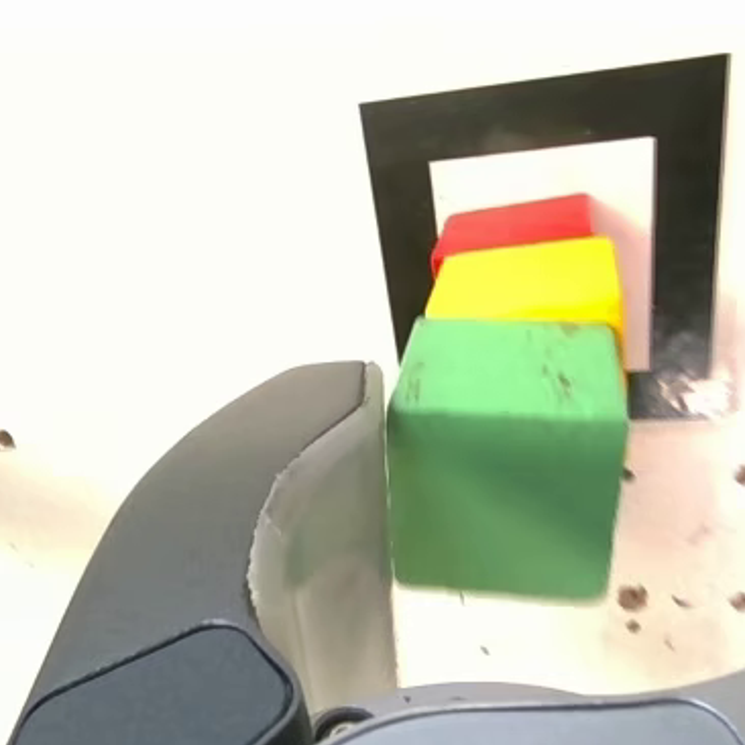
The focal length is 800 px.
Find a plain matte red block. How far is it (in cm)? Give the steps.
Location: (562, 218)
Edges: (435, 247), (595, 207)
Span in the image = √((595 − 435)² + (247 − 207)²) = 165 px
Actual span ≈ 4.7 cm
Depth = focal length × actual span / span in the image = 800 × 4.7 / 165 = 22.8 cm
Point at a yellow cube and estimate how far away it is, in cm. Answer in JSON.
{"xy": [579, 269], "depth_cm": 17.2}
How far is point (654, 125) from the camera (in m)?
0.21
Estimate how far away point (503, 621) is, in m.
0.32
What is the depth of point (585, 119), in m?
0.21
